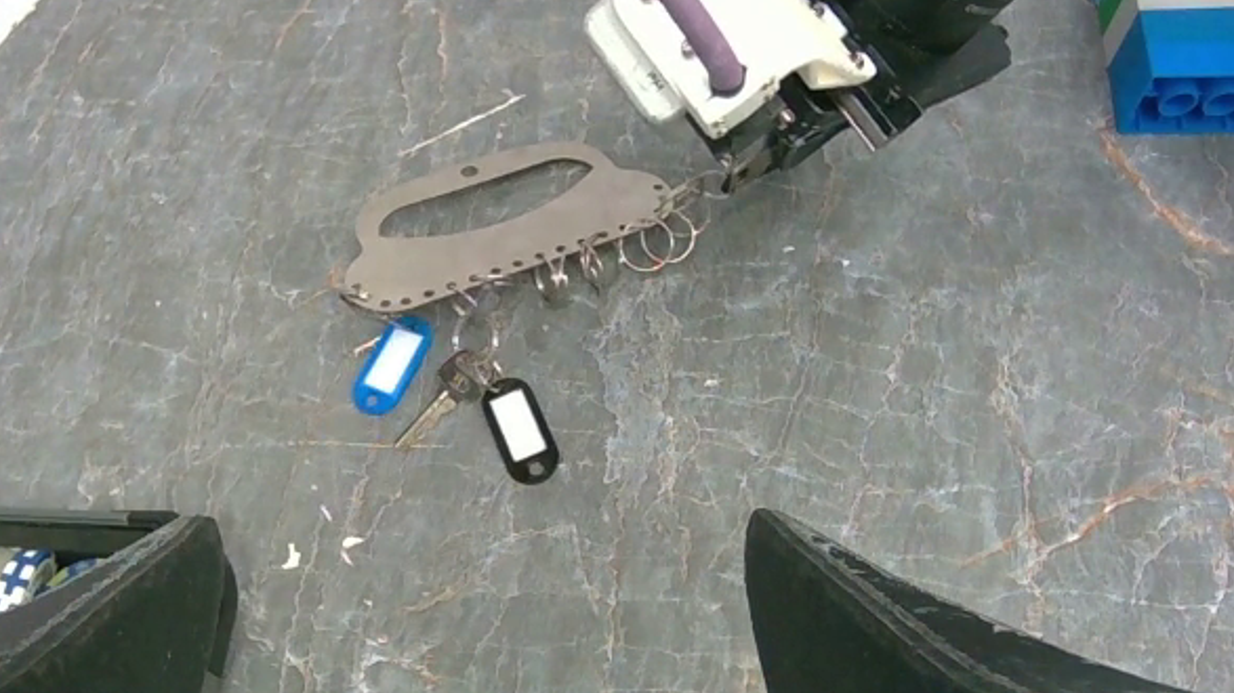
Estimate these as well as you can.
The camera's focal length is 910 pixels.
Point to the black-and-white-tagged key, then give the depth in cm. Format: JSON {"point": [522, 429], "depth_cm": 37.0}
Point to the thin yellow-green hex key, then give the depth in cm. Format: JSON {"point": null, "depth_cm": null}
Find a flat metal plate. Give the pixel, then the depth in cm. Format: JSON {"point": [490, 229], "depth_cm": 41.7}
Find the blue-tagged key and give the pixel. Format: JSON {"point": [392, 364]}
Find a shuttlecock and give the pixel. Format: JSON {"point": null}
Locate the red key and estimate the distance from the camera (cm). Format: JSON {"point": null, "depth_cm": null}
